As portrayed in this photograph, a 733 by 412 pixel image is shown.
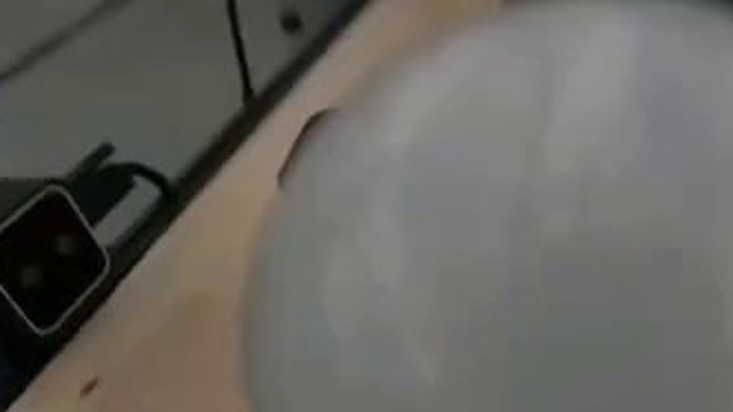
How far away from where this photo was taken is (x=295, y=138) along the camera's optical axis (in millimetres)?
374

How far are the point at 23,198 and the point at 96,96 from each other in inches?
66.13

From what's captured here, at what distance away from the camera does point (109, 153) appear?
0.331 meters

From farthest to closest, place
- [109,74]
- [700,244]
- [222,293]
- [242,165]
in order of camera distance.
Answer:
1. [109,74]
2. [242,165]
3. [222,293]
4. [700,244]

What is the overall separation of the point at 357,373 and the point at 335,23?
0.456m

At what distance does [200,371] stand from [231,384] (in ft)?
0.048

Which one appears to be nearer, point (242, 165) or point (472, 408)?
point (472, 408)

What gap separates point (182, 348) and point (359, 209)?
23.6cm

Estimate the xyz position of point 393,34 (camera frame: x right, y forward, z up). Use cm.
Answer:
(1.8, 46.3, 10.7)

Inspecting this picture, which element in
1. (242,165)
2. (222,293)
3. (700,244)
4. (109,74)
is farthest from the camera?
(109,74)

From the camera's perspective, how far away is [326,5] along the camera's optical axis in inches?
20.39

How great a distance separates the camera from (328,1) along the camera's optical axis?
1.722 ft

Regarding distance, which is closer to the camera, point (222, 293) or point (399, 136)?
point (399, 136)

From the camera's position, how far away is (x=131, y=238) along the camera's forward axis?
0.329 metres

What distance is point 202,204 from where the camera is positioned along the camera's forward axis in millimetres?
348

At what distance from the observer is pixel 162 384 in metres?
0.263

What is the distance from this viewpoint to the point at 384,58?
43.7 centimetres

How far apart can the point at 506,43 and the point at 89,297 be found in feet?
0.889

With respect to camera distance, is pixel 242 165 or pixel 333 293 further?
pixel 242 165

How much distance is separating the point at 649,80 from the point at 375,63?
39.0 centimetres

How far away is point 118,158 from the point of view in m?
0.336

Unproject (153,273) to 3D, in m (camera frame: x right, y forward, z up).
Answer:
(-0.086, 0.313, -0.029)

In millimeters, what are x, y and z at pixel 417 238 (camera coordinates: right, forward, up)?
(4, 53, -2)
